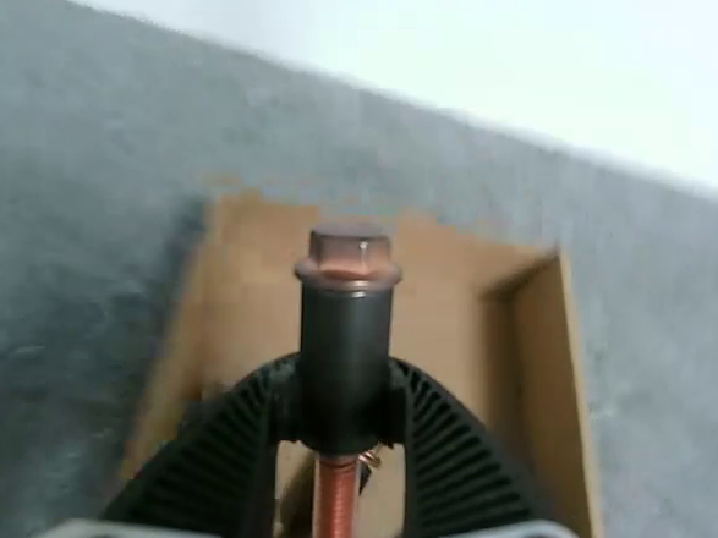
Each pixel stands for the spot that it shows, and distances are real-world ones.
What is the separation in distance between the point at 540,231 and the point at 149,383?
0.216 metres

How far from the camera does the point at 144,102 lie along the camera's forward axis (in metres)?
0.318

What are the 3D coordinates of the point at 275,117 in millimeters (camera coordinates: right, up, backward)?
(-49, 89, -325)

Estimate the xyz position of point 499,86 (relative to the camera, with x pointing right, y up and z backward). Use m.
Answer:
(0.083, 0.108, -0.324)

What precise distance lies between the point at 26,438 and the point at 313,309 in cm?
17.3

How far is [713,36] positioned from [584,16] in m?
0.064

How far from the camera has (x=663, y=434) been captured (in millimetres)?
255

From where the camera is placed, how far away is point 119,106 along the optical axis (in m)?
0.313

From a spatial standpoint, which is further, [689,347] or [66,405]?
[689,347]

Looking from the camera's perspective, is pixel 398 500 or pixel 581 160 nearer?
pixel 398 500

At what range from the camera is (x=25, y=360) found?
23.3 centimetres

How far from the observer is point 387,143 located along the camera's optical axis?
32.8 cm

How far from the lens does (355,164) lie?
31.6 centimetres

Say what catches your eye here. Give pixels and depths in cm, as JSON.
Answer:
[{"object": "open cardboard box", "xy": [542, 374], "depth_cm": 23.4}, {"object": "smooth black cylindrical sleeve", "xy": [347, 307], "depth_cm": 10.5}]

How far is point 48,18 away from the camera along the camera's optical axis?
1.119ft

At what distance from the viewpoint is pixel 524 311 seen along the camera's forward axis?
262 mm

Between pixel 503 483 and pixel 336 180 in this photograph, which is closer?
pixel 503 483

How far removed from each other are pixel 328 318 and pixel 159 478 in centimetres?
3.9
